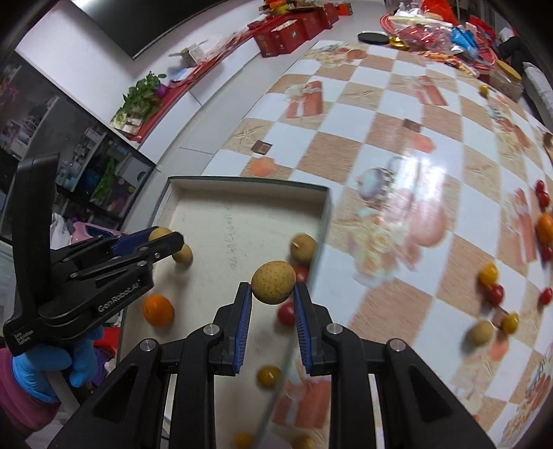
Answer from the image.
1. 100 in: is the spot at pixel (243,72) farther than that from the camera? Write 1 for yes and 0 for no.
0
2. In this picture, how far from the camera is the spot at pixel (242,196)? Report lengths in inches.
9.6 in
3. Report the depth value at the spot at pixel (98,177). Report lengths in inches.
40.1 in
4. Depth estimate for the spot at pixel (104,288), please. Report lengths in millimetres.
92 mm
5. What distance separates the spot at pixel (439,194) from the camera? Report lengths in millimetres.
169 mm
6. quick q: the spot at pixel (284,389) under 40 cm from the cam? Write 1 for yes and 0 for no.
1
